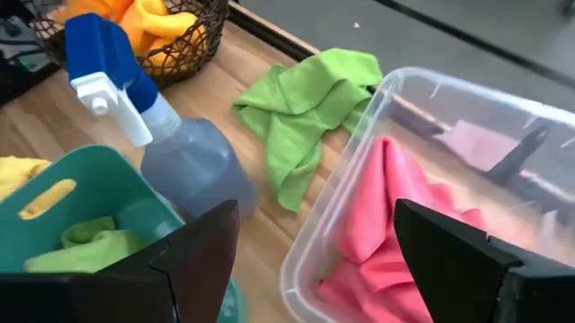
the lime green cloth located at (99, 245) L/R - Left.
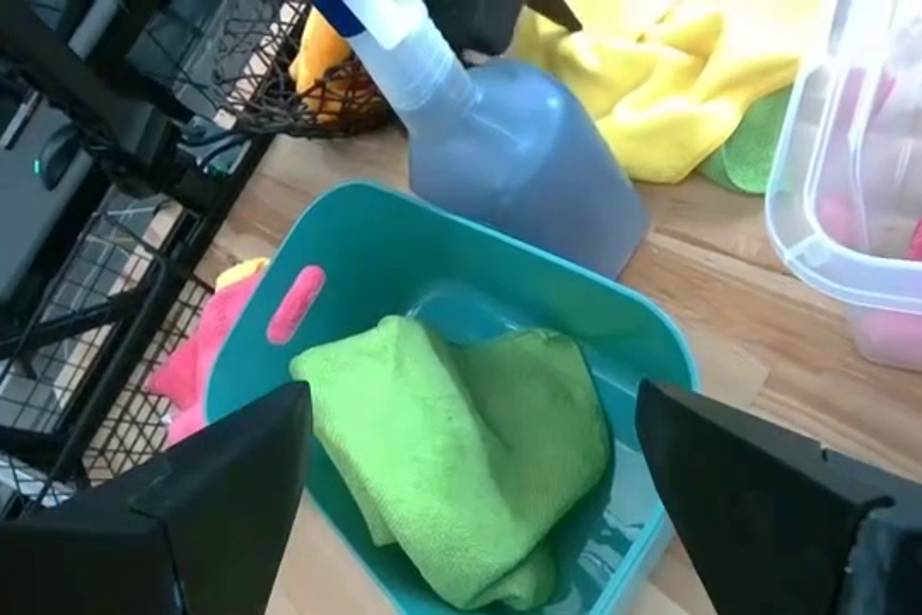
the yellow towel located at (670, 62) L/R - Right.
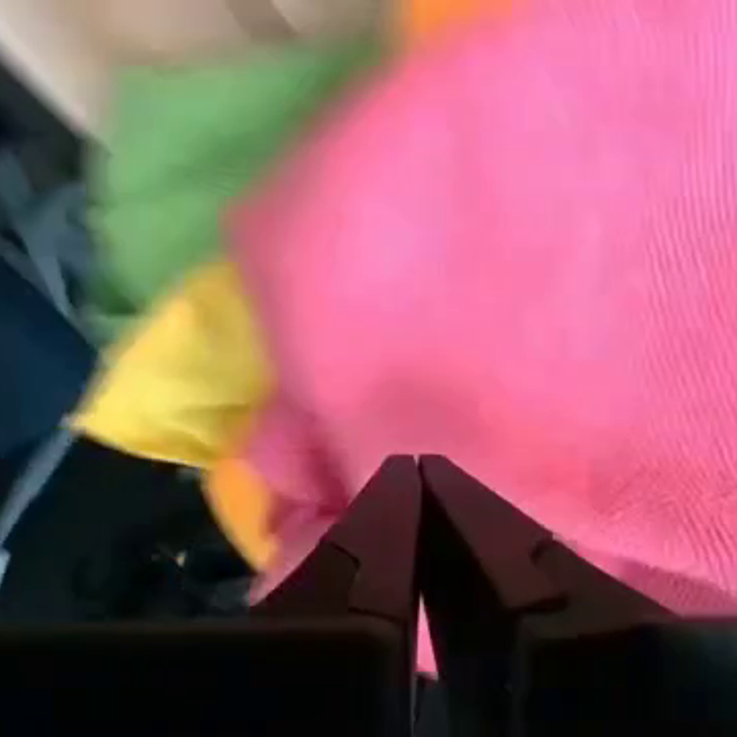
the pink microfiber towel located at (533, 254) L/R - Right.
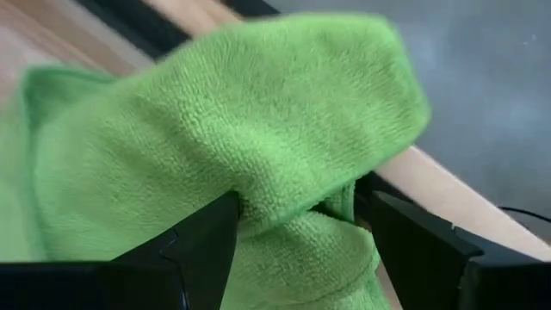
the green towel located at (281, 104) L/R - Left.
